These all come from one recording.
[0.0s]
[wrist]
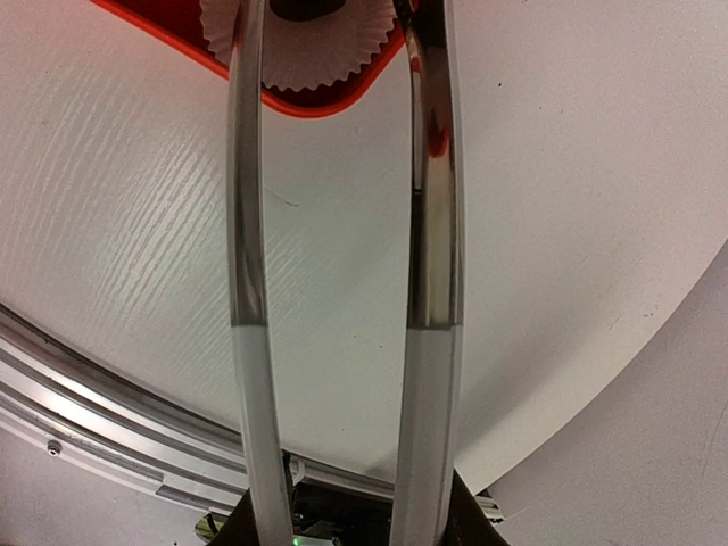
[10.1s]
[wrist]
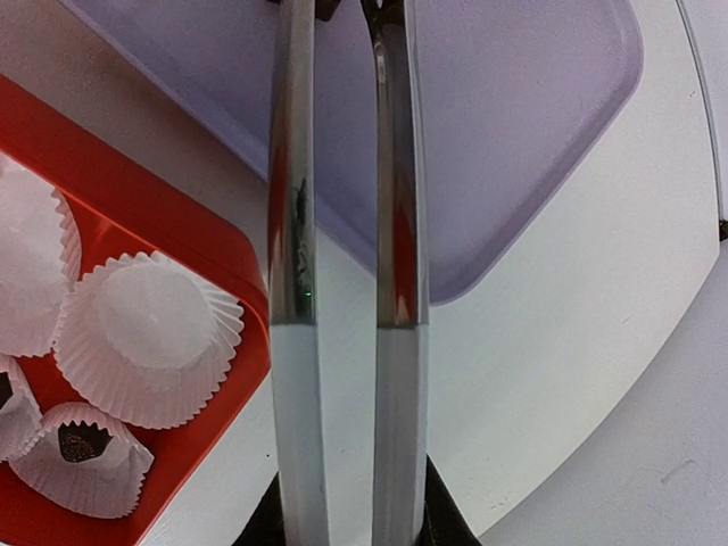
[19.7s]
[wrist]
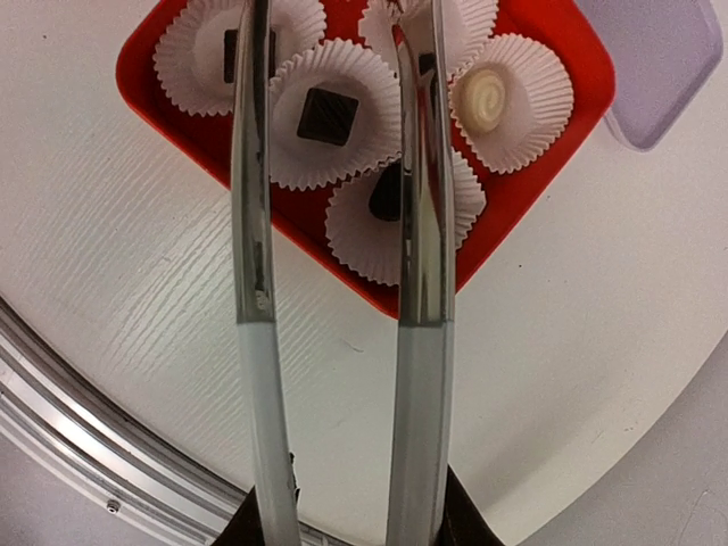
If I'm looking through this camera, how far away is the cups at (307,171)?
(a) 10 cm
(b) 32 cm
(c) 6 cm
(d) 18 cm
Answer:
d
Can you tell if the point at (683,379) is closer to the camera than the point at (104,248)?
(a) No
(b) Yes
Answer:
a
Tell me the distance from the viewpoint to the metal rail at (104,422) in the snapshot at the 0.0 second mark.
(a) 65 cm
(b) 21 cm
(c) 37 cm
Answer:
b
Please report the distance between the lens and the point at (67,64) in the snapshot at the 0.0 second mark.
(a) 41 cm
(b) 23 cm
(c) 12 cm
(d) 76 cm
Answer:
c
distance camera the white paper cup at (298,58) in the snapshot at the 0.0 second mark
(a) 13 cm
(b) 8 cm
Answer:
a
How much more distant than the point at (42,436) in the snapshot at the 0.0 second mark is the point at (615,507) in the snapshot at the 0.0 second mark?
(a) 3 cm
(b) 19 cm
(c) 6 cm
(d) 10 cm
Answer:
d
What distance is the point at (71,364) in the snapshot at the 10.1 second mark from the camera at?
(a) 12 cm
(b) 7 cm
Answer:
a
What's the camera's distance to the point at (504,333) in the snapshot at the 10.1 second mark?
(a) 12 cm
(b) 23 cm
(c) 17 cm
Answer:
b
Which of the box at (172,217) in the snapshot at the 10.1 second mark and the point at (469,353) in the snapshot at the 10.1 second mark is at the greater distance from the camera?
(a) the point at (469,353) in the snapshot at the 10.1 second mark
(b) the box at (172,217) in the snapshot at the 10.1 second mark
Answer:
a
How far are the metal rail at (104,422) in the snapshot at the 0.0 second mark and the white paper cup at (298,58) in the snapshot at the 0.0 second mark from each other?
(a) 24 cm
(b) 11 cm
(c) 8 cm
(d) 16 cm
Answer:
a
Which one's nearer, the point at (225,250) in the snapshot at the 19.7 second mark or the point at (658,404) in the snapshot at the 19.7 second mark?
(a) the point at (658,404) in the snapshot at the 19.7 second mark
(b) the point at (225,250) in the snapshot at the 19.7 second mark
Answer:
b
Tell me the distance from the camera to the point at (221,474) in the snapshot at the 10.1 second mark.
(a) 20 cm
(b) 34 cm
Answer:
a
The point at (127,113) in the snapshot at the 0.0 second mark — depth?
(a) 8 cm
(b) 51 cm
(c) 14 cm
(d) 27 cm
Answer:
c
